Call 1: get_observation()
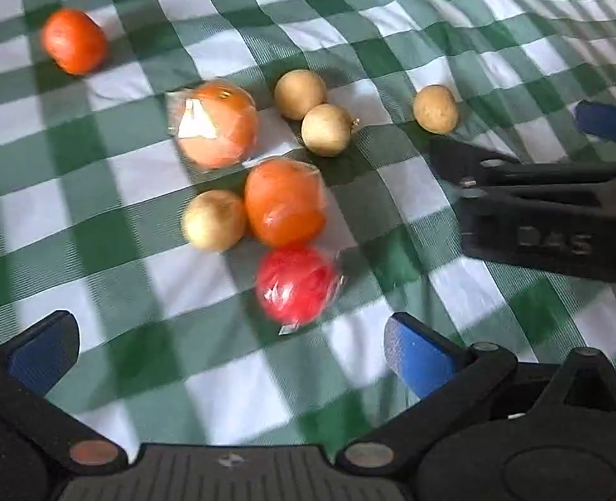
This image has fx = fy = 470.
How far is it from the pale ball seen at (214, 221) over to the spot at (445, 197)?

Approximately 4.7 in.

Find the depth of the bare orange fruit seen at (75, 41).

Approximately 7.8 in.

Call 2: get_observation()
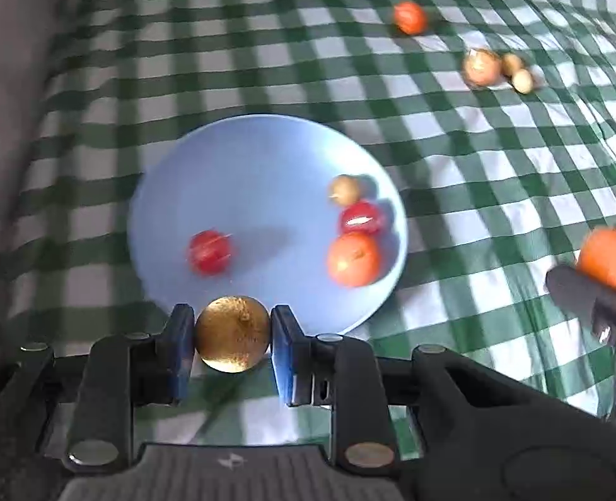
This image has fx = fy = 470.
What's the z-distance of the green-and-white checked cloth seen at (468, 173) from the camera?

Approximately 15.5 in.

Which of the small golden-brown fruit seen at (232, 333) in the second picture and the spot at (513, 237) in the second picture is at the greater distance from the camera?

The spot at (513, 237) in the second picture.

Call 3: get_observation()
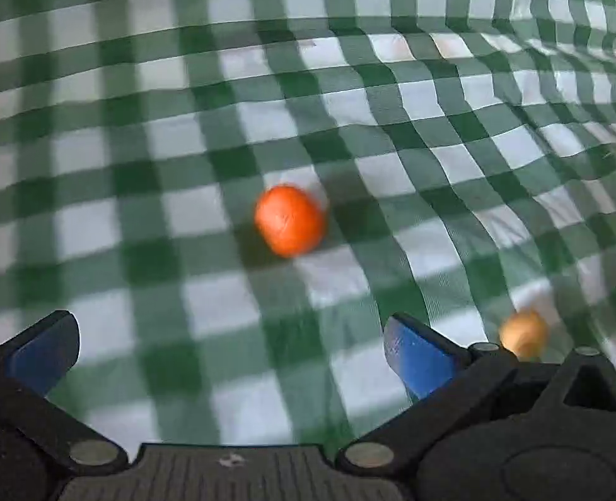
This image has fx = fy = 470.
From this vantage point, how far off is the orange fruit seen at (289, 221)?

Approximately 8.9 in.

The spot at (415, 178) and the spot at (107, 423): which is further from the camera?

The spot at (415, 178).

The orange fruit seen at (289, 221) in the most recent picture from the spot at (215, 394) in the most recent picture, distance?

Approximately 3.5 in.

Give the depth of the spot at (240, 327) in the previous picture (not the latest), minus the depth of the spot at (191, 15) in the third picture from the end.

-4.7 in.

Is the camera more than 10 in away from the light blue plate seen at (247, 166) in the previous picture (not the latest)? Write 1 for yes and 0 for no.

1

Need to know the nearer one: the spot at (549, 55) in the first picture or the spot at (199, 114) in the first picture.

The spot at (199, 114) in the first picture.

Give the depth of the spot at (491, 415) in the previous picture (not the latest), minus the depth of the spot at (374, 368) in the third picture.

-6.0 in.

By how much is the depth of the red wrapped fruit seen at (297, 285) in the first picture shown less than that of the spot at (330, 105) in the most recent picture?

5.1 in.

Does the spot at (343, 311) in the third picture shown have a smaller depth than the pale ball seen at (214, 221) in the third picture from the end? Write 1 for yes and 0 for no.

0

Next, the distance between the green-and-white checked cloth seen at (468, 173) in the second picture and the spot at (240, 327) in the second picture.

Approximately 12.6 in.

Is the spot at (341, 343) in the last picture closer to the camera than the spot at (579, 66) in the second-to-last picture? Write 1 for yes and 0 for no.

1

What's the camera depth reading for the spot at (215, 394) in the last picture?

Approximately 8.1 in.

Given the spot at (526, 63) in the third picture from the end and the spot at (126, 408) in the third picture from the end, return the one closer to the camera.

The spot at (126, 408) in the third picture from the end.

